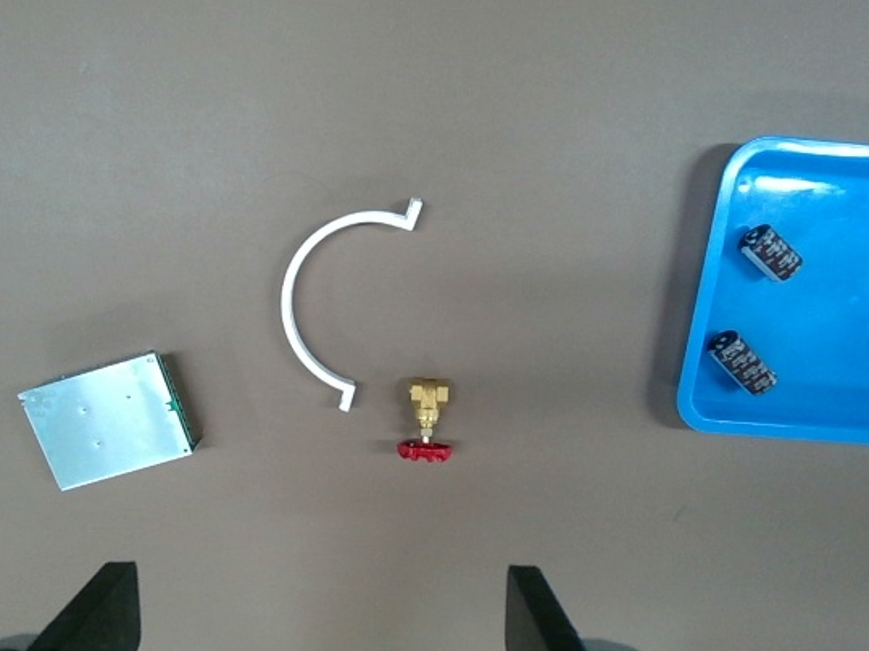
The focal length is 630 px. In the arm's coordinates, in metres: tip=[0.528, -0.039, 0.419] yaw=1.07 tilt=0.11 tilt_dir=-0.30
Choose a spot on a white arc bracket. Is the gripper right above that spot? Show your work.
White arc bracket: pixel (365, 218)
Where the gripper would land: (339, 340)
Offset right in the image ≈ 0.024 m
Offset up in the image ≈ 0.109 m
Image right, in the arm's axes = (cos(yaw), sin(yaw)) = (cos(1.07), sin(1.07)) = (0.480, 0.877)
Image up, in the arm's axes = (-sin(yaw), cos(yaw)) = (-0.877, 0.480)
Move = offset right × image right + offset up × image up = 0.024 × (0.480, 0.877) + 0.109 × (-0.877, 0.480) = (-0.084, 0.073) m
New position = tip + move = (0.528, -0.039) + (-0.084, 0.073) = (0.444, 0.034) m
Distance to move = √((-0.084)² + 0.073²) = 0.111 m
Lined up (within 0.02 m)? 0.111 ≥ 0.02, so no
